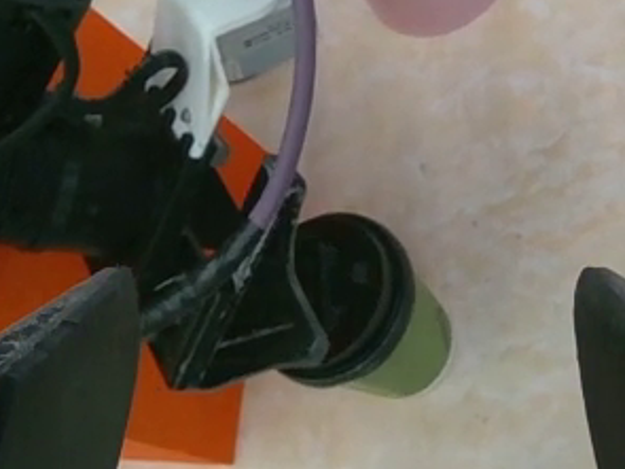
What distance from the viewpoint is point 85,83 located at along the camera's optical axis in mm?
468

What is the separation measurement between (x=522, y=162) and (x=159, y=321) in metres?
0.295

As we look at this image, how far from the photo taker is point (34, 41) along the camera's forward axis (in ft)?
0.929

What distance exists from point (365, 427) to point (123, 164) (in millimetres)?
272

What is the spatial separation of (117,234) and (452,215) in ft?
0.902

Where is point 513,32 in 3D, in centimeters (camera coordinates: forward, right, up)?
(60.4, 13.7, 13.6)

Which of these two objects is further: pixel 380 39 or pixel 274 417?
pixel 380 39

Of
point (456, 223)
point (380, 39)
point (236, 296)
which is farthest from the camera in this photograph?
point (380, 39)

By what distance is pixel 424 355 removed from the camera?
499 mm

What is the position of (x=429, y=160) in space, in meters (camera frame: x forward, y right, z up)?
(0.599, 0.078, 0.049)

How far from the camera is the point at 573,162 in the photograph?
1.814 feet

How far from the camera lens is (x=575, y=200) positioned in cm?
54.3

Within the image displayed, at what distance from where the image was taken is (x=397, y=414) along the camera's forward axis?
550 millimetres

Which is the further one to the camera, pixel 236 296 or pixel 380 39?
pixel 380 39

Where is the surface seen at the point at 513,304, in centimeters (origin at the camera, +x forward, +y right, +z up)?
(53.9, 12.0, -4.1)

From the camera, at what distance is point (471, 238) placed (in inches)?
22.28

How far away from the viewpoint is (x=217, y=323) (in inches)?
14.27

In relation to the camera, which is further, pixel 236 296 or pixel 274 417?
pixel 274 417

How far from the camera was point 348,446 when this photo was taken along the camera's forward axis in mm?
557

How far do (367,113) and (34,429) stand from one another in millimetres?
544

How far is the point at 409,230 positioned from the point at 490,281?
0.065m

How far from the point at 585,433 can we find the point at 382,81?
27.7cm

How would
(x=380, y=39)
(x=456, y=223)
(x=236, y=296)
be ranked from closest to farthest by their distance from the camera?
(x=236, y=296) → (x=456, y=223) → (x=380, y=39)
